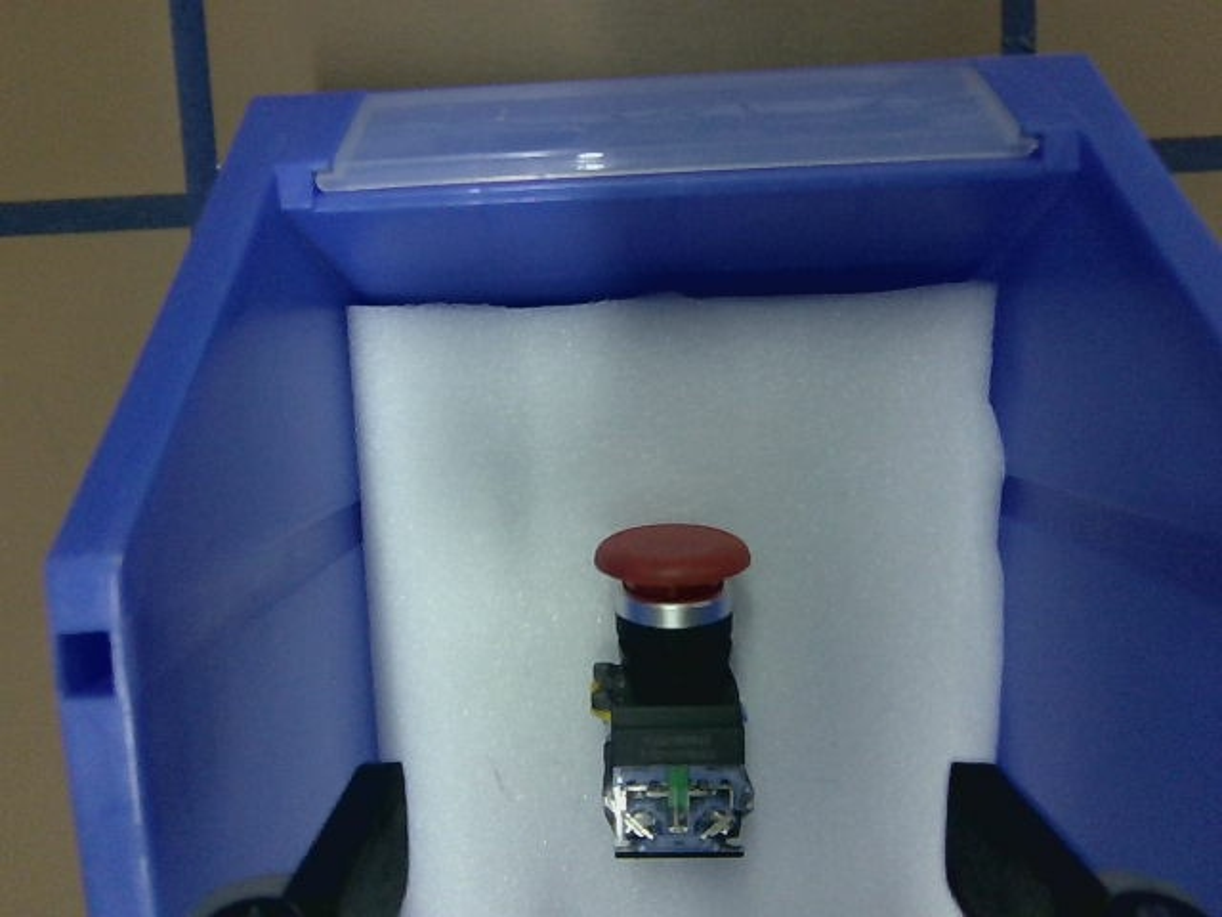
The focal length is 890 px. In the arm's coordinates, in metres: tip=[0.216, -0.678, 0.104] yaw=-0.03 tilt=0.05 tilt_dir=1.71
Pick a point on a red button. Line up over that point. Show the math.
Red button: at (673, 562)
Where the gripper would land: (671, 684)
Offset right in the picture ≈ 0.001 m
Offset up in the picture ≈ 0.031 m
Picture right, in the arm's axes = (cos(yaw), sin(yaw)) = (cos(-0.03), sin(-0.03)) = (1.000, -0.030)
Picture up, in the arm's axes = (-sin(yaw), cos(yaw)) = (0.030, 1.000)
Move = offset right × picture right + offset up × picture up = 0.001 × (1.000, -0.030) + 0.031 × (0.030, 1.000) = (0.002, 0.031) m
New position = tip + move = (0.216, -0.678) + (0.002, 0.031) = (0.218, -0.647) m
Length of the move = √(0.002² + 0.031²) = 0.031 m
Already lined up (within 0.02 m)? 0.031 ≥ 0.02, so no
